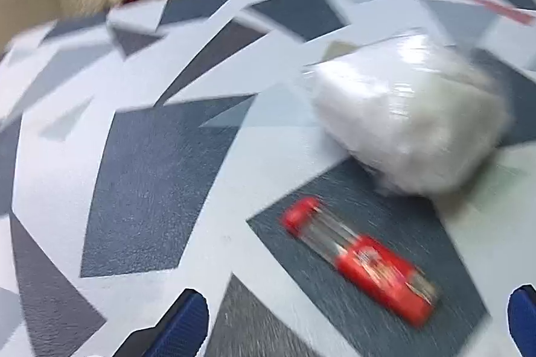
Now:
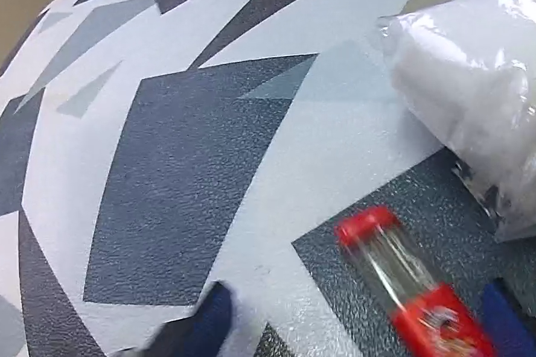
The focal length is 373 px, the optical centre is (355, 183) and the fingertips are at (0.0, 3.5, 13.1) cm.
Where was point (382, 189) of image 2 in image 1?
[308, 184]
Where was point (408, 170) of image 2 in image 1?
[327, 171]
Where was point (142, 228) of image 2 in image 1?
[129, 220]
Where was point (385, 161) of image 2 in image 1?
[310, 165]
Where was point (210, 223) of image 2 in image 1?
[184, 212]
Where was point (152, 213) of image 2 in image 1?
[136, 209]
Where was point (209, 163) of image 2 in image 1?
[179, 172]
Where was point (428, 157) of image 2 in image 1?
[342, 162]
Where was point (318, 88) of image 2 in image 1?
[259, 118]
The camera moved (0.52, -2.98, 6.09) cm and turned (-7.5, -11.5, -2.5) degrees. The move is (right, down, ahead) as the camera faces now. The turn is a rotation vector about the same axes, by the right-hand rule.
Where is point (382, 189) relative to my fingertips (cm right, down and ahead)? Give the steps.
In image 1: (308, 184)
Lens distortion: small
With the camera's turn undone = (308, 184) rotated by (7.5, 11.5, 2.5) degrees = (384, 134)
Parallax in y = 134 - 189 = -55 px
Pixels from centre = 134 - 183 = -49 px
Depth = (focal length * move down - pixels from centre * move ahead) / parallax = (373 * (-2.98) - (-49) * 6.09) / (-55) = (-1111.54 - (-298.41)) / (-55) = -813.13 / (-55) = 14.8 cm
Right of the camera = (x - centre x) * depth / focal length = (382 - 355) * 14.8 / 373 = 1.1 cm
Down from the camera = (y - centre y) * depth / focal length = (189 - 183) * 14.8 / 373 = 0.2 cm
From the fingertips = (right, down, depth) - fingertips = (1.1, 0.2, 14.8) - (0.0, 3.5, 13.1) = (1.1, -3.3, 1.7) cm
Would closing now pinch that exact spot? no
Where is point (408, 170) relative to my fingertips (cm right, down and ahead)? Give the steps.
In image 1: (327, 171)
Lens distortion: small
With the camera's turn undone = (327, 171) rotated by (7.5, 11.5, 2.5) degrees = (404, 122)
Parallax in y = 122 - 170 = -48 px
Pixels from centre = 122 - 183 = -61 px
Depth = (focal length * move down - pixels from centre * move ahead) / parallax = (373 * (-2.98) - (-61) * 6.09) / (-48) = (-1111.54 - (-371.49)) / (-48) = -740.05 / (-48) = 15.4 cm
Right of the camera = (x - centre x) * depth / focal length = (408 - 355) * 15.4 / 373 = 2.2 cm
Down from the camera = (y - centre y) * depth / focal length = (170 - 183) * 15.4 / 373 = -0.5 cm
From the fingertips = (right, down, depth) - fingertips = (2.2, -0.5, 15.4) - (0.0, 3.5, 13.1) = (2.2, -4.0, 2.3) cm
Would closing now pinch that exact spot? no
